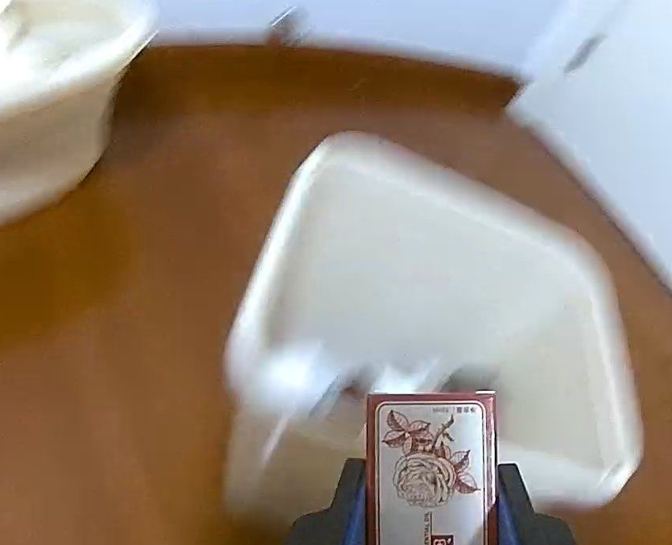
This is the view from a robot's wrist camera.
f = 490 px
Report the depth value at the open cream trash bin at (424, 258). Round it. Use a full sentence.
The open cream trash bin at (424, 258) sits 0.42 meters from the camera.

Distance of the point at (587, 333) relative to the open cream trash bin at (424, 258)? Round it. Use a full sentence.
The actual distance between the open cream trash bin at (424, 258) and the point at (587, 333) is close to 0.16 meters.

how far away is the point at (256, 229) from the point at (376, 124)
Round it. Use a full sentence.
The distance from the point at (376, 124) to the point at (256, 229) is 0.43 meters.

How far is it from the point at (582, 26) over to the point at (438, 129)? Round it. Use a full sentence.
The vector from the point at (582, 26) to the point at (438, 129) has a length of 0.49 meters.

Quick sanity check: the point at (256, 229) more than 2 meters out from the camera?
no

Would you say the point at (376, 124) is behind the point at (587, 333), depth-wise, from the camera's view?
yes

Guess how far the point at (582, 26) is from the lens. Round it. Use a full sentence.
The distance between the camera and the point at (582, 26) comes out to 1.01 meters.

